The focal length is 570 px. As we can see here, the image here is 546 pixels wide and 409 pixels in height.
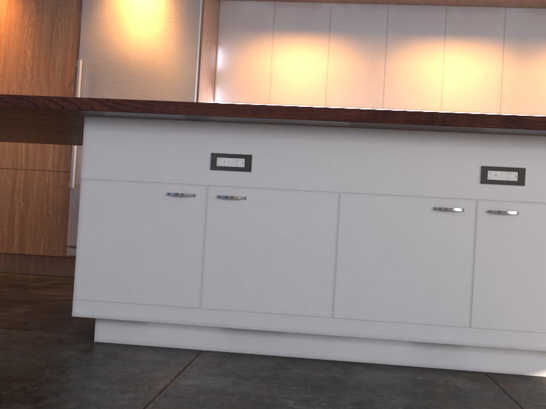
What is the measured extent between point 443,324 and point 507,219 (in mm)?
464

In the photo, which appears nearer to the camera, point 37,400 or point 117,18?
point 37,400

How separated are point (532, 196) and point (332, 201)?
0.75 meters

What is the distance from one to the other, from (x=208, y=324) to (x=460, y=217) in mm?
1051

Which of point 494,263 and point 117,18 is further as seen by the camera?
point 117,18

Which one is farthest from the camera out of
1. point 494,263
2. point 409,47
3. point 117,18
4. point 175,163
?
point 409,47

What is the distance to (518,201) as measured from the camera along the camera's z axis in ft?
6.93

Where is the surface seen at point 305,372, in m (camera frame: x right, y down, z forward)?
(0.12, 0.60, 2.02)

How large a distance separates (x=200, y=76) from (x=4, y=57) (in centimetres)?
160

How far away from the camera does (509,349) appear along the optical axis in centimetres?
215

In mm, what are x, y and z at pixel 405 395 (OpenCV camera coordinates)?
(425, 612, 1795)

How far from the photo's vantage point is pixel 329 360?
7.28 feet

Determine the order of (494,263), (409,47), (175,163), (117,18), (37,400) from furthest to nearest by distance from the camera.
(409,47)
(117,18)
(175,163)
(494,263)
(37,400)

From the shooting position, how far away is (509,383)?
6.61 ft

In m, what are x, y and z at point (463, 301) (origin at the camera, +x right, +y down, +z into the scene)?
(0.72, 0.37, 2.12)

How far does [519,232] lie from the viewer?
2.11 m

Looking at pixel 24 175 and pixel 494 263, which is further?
pixel 24 175

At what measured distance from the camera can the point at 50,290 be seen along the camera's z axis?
3.71m

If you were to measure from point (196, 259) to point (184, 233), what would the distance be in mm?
113

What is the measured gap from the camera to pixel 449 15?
15.7 ft

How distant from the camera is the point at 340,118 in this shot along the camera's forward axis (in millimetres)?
2073

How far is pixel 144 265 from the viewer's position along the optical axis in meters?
2.25

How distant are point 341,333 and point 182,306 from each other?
24.7 inches
